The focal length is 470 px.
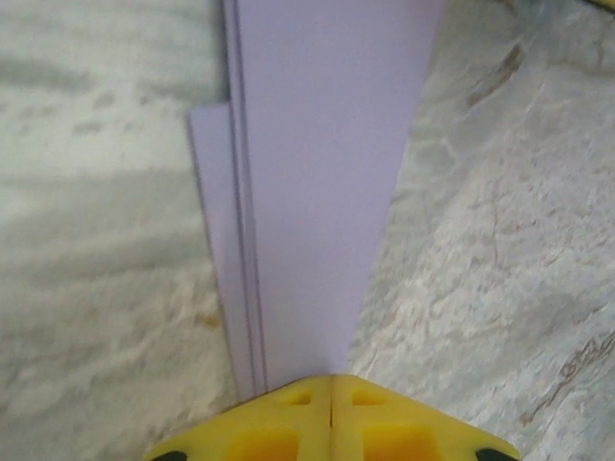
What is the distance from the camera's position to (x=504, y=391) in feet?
0.468

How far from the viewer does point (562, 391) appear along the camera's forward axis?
0.170 metres

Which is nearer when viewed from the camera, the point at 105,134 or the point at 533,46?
the point at 105,134

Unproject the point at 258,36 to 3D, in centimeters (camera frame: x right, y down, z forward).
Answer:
(-0.7, -3.0, 7.1)

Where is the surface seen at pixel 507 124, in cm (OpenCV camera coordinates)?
(5.0, -2.7, 11.4)

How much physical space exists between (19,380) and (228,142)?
1.70 inches

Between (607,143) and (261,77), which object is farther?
(607,143)

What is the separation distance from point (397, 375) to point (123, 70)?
0.086 meters

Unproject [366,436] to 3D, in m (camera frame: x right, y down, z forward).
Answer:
(0.009, 0.031, 0.070)

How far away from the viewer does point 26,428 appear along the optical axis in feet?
0.208

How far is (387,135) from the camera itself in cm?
9.1

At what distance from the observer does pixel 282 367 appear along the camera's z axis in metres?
0.087

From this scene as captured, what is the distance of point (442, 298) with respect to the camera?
11.3 centimetres

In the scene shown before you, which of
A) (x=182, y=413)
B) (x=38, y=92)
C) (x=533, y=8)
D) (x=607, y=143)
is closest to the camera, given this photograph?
(x=38, y=92)

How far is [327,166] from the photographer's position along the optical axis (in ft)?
0.275

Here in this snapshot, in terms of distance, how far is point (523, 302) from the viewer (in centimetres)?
13.7

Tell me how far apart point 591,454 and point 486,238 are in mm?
156

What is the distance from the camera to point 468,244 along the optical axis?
115 millimetres

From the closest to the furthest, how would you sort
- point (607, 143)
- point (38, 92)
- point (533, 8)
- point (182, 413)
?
point (38, 92) < point (182, 413) < point (533, 8) < point (607, 143)

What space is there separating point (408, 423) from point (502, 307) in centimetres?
7.4

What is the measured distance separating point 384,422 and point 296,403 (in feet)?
0.055

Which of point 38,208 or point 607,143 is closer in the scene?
point 38,208

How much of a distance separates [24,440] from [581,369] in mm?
185
